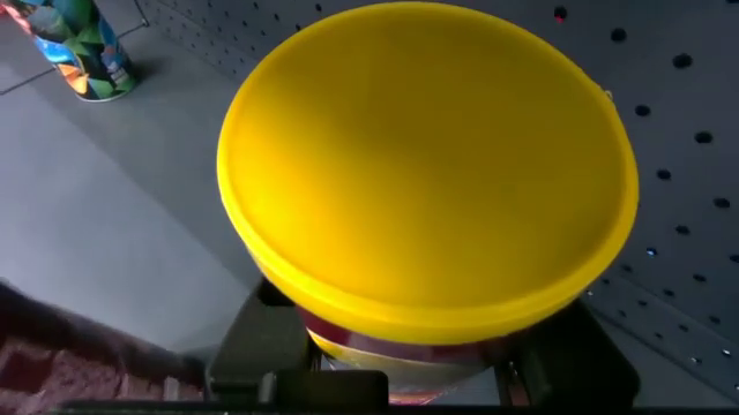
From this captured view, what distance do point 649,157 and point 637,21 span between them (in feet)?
0.21

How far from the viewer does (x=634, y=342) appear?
26.1 centimetres

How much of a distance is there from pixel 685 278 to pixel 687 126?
0.10 meters

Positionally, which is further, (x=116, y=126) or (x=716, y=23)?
(x=116, y=126)

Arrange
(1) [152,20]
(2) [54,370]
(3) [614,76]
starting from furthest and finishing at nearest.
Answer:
1. (1) [152,20]
2. (3) [614,76]
3. (2) [54,370]

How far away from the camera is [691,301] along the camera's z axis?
0.21 metres

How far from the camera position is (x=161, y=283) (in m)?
0.29

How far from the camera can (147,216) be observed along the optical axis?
1.063 feet

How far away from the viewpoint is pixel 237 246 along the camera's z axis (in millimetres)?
306

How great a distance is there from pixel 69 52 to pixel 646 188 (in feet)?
1.49

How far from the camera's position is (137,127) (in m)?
0.38

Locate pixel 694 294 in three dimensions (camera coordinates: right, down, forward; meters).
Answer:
(0.182, 0.047, 0.210)

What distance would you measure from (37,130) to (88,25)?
0.13 m

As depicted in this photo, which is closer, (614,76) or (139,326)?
(614,76)

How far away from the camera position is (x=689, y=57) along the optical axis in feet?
0.48

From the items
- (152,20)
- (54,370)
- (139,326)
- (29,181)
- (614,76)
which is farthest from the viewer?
(152,20)

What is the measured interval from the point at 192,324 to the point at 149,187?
0.14m

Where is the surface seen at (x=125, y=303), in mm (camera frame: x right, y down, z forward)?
(-179, 70, 280)

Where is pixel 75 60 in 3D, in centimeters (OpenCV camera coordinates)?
(-27.0, -13.9, 34.9)

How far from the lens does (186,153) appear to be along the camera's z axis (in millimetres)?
362

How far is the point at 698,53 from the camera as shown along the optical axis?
0.14 metres

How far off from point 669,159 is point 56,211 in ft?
1.43

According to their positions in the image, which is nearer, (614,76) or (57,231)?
(614,76)
